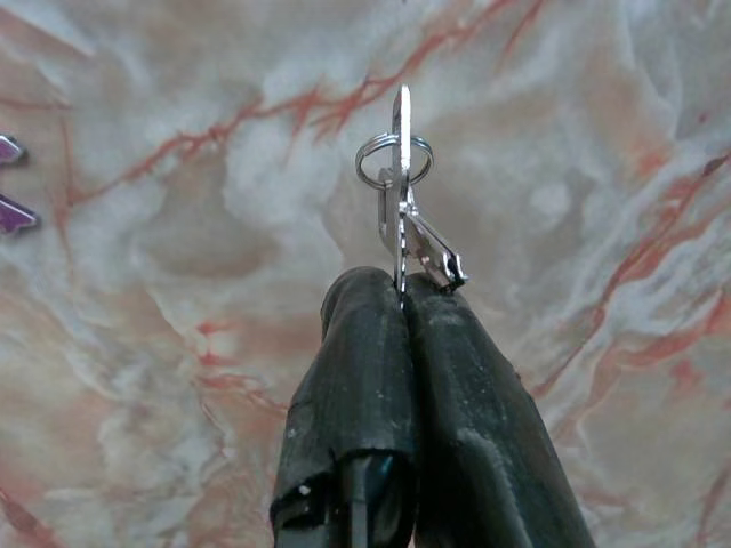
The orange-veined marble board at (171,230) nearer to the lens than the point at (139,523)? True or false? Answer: true
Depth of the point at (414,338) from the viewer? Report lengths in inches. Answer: around 2.8 in
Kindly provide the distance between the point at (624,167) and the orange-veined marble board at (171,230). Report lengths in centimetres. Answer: around 24.9 cm
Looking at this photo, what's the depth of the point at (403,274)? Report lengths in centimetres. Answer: around 9.0 cm
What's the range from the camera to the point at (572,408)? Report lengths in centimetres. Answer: around 34.5 cm
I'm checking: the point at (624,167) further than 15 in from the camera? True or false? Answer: false
